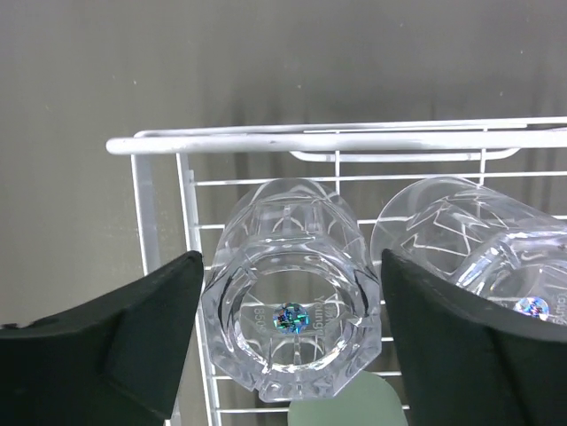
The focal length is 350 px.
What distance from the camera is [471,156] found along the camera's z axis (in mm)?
235

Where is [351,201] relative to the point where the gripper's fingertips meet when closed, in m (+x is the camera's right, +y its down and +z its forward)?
(0.044, -0.027, 0.097)

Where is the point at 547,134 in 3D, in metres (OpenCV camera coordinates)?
(0.075, -0.023, 0.098)

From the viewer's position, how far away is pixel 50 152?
0.798 feet

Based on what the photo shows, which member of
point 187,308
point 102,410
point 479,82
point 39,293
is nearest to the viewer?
point 102,410

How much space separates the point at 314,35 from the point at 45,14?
17.6cm

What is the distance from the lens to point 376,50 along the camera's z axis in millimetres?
223

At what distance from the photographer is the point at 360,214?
0.814 ft

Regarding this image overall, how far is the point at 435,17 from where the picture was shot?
0.218m

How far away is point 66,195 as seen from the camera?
25.0cm

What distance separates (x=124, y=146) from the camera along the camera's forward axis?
10.4 centimetres

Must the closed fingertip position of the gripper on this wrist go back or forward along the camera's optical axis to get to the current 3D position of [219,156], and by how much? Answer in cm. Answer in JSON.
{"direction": "forward", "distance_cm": 9.2}

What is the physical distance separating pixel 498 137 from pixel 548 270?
2.08 inches

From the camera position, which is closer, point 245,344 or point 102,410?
point 102,410

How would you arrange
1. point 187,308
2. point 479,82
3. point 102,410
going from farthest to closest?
point 479,82
point 187,308
point 102,410

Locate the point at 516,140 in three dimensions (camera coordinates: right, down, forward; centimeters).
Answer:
(6.5, -2.1, 9.8)

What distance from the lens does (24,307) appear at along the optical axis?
0.890 feet

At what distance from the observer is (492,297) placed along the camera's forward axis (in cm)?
12.0

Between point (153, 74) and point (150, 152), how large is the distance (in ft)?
0.504

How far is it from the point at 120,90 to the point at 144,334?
19.8 cm

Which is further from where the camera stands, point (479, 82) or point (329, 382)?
point (479, 82)

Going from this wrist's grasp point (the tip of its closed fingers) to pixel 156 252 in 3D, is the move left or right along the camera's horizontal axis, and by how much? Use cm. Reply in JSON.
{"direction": "left", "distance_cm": 5.9}

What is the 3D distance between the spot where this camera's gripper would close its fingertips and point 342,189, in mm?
108

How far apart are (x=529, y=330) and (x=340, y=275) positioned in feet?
0.210

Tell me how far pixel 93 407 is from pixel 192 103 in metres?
0.201

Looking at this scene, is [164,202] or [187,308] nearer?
[187,308]

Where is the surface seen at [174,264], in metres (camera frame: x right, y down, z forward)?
(-0.041, 0.018, 0.125)
